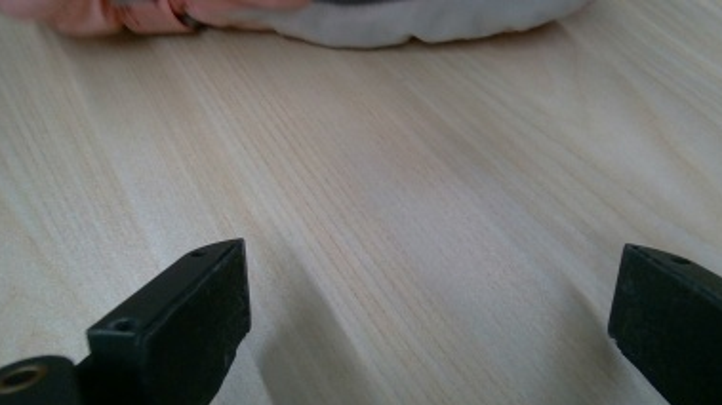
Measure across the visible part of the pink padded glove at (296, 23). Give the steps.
Real size ≈ 17.0 cm
Endpoints: (46, 23), (541, 23)
Size in pixels = 541 − 46 = 495 px
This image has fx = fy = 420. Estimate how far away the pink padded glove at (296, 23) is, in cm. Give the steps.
Depth = focal length × real size / size in pixels = 420 × 17.0 / 495 = 14.4 cm
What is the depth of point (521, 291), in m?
0.109
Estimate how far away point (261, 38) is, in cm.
14.9
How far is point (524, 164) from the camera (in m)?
0.125
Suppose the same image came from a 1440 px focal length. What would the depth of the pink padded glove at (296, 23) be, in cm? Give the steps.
Depth = focal length × real size / size in pixels = 1440 × 17.0 / 495 = 49.5 cm
